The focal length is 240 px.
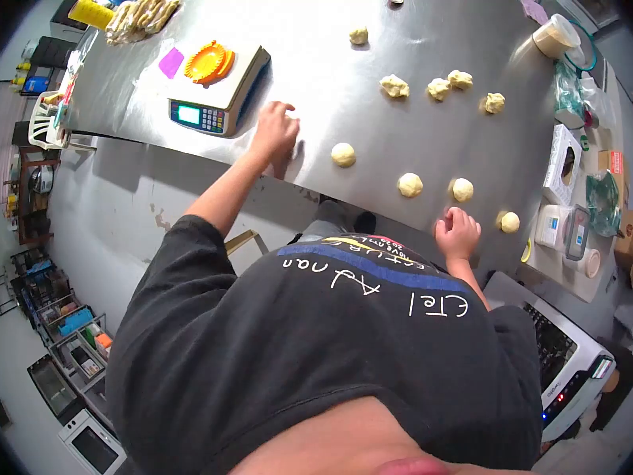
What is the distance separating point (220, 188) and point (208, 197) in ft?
0.084

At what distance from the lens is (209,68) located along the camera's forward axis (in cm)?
39.5

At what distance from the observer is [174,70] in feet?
1.577

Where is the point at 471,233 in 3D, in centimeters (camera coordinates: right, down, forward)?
(30.6, -0.9, 41.2)

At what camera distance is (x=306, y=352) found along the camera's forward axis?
14.7 centimetres

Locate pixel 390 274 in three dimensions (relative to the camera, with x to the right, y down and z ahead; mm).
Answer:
(66, 33, 210)

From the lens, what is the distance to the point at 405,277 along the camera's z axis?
21.0 centimetres

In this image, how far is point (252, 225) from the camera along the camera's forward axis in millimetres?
1383

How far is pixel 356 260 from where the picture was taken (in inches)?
8.14

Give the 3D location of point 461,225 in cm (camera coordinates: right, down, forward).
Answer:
(28.3, -2.5, 41.3)

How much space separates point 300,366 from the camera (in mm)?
139

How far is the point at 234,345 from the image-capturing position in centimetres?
13.7

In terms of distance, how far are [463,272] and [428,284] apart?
295 mm

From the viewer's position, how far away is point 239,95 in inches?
17.31

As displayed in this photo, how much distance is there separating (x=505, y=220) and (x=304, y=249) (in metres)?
0.470
